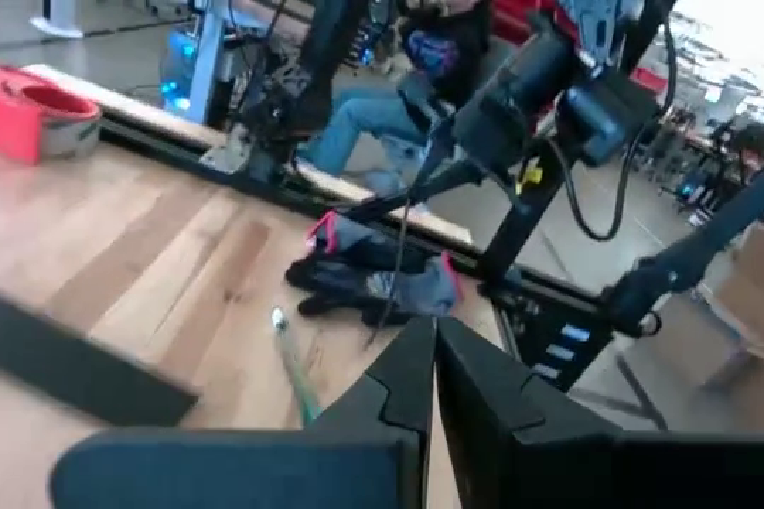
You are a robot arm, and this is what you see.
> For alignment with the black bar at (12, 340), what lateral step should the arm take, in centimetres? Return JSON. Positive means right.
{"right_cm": -27.9}
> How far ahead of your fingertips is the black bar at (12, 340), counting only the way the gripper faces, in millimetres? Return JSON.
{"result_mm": 186}
